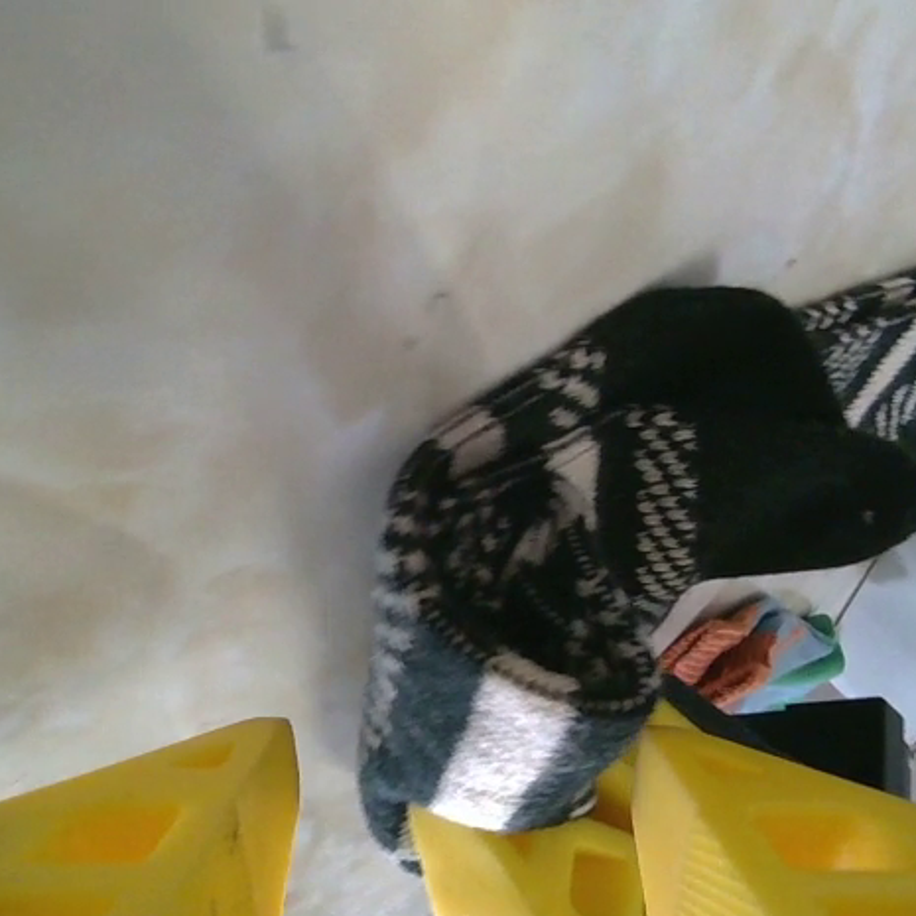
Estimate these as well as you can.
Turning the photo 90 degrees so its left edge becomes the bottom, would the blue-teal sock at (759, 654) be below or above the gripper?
Above
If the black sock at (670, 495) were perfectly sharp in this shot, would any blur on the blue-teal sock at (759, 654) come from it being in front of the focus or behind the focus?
Behind the focus
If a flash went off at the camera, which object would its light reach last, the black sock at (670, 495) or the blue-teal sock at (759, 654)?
The blue-teal sock
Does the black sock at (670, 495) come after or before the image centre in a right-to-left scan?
Before
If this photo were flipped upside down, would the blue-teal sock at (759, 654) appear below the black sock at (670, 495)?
No
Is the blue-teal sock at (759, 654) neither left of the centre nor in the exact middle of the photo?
Yes
